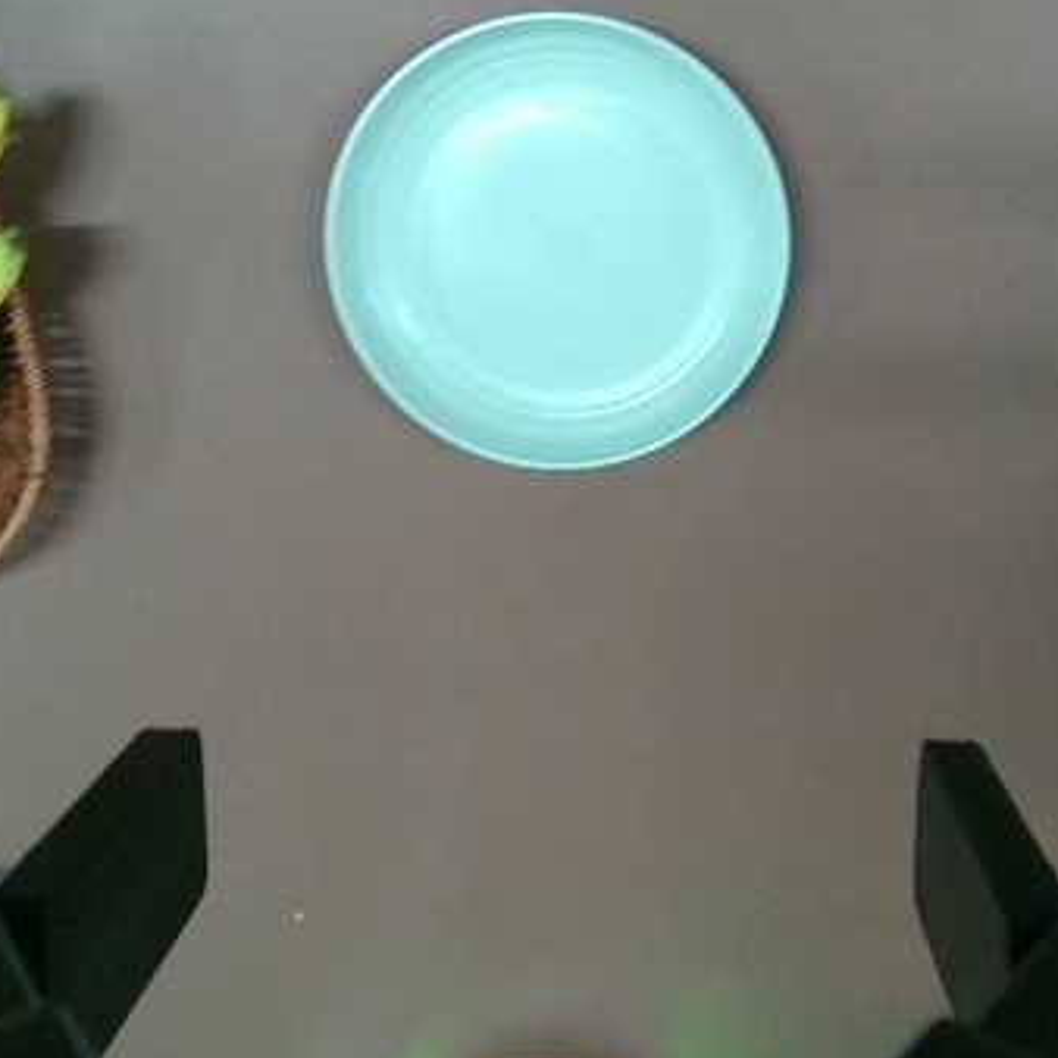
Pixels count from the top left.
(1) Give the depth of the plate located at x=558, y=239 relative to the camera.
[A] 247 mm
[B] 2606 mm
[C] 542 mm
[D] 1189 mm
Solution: C
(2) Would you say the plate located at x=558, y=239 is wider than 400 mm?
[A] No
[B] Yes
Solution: A
